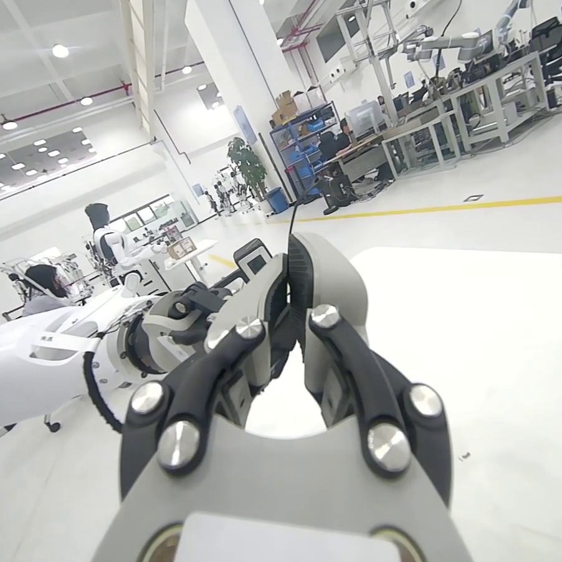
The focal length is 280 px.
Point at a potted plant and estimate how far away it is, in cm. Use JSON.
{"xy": [245, 166], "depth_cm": 539.6}
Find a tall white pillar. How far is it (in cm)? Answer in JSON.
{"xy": [227, 65], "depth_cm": 413.7}
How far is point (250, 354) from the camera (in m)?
0.080
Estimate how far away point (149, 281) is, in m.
3.320
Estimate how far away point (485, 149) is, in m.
3.332
